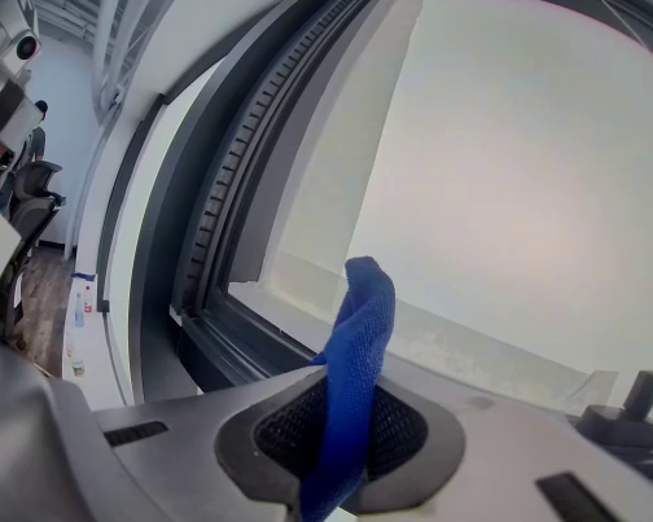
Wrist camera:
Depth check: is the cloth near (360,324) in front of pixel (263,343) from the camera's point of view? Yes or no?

yes

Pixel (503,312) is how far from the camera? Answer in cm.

Roughly 11.2 centimetres.

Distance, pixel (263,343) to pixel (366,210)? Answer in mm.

The distance is about 144 millimetres.

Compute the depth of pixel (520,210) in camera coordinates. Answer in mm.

114 millimetres.

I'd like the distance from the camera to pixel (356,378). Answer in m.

Depth: 0.078 metres.

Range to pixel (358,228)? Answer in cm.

17.9 centimetres from the camera.

